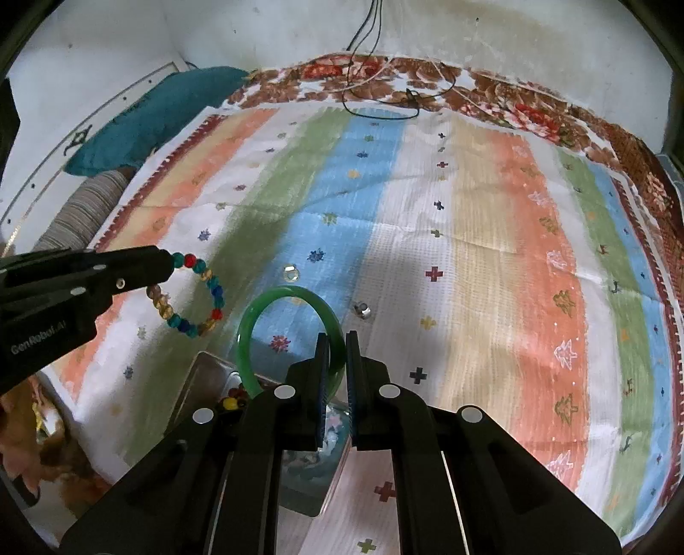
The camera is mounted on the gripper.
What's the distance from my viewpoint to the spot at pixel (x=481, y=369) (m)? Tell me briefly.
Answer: The spot at pixel (x=481, y=369) sits 0.224 metres from the camera.
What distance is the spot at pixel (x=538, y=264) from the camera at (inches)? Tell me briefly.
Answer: The spot at pixel (x=538, y=264) sits 10.9 inches from the camera.
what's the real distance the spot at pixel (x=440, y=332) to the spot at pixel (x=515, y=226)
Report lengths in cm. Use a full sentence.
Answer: The Euclidean distance from the spot at pixel (x=440, y=332) to the spot at pixel (x=515, y=226) measures 20.9 centimetres.
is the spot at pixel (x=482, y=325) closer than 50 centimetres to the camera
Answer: yep
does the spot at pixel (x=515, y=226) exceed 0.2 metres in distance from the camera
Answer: yep
